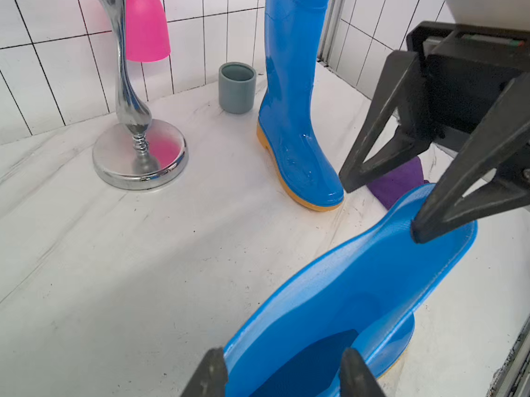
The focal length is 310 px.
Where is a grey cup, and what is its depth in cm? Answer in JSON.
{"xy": [236, 89], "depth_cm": 60.3}
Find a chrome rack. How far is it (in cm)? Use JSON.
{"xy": [126, 96], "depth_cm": 42.8}
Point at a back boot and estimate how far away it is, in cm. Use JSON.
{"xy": [290, 96], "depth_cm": 48.4}
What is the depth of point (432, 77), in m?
0.19
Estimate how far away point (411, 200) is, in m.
0.17
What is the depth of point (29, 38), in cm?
45.5
